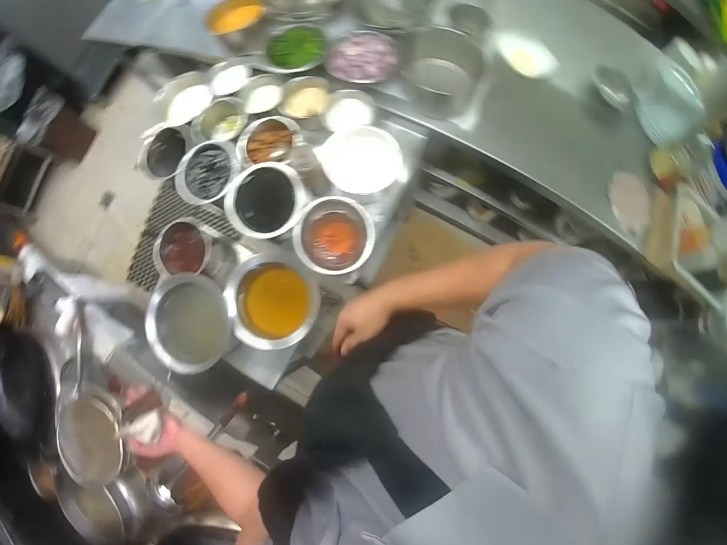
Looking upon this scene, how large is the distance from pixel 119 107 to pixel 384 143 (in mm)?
1891

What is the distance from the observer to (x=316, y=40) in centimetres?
73.1

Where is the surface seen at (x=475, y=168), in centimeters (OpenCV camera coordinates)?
(34.9, -30.6, 102.6)

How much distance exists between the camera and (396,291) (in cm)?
55.3

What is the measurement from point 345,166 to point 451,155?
18.31 inches

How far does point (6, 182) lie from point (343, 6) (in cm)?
199.0

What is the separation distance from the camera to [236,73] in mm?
786

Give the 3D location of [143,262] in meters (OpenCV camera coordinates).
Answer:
(-1.105, -0.041, 1.581)

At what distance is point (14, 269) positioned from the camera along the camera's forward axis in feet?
2.653

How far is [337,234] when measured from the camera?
2.378 feet

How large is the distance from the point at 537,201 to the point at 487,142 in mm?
367

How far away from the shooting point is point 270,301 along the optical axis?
998mm

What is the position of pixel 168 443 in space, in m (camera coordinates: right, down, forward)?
(-0.356, 0.338, 0.559)

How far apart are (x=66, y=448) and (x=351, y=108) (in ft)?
3.741

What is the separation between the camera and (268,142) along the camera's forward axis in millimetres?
794

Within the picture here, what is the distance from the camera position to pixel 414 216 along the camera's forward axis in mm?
1803

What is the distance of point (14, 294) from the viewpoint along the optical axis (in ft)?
2.713

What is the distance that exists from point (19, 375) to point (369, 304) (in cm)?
120.8
